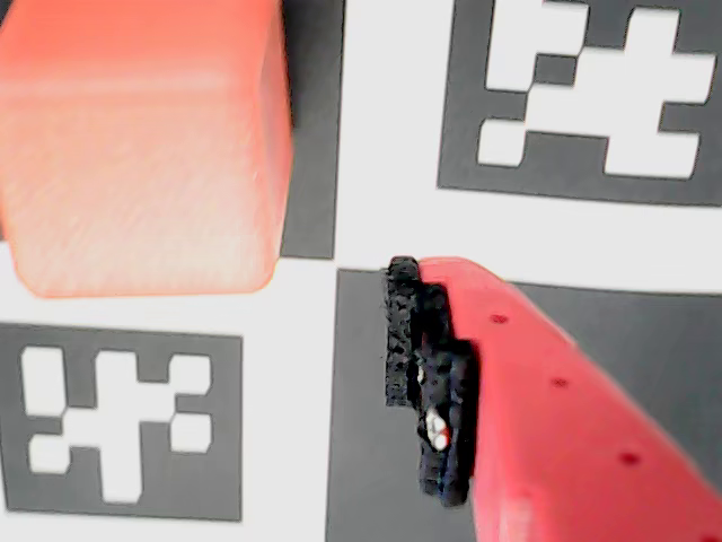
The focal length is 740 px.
**Question:** what's the real distance pixel [182, 418] to pixel [426, 119]
In inches, please. Answer in JSON.
**Answer:** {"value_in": 5.3}

**Question:** Depth reading at pixel [182, 418]? In inches, please. Answer in JSON.
**Answer:** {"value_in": 10.3}

**Question:** Based on this photo, what's the distance between pixel [536, 154] and pixel [606, 361]? In inches, please. Answer in JSON.
**Answer:** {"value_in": 3.2}

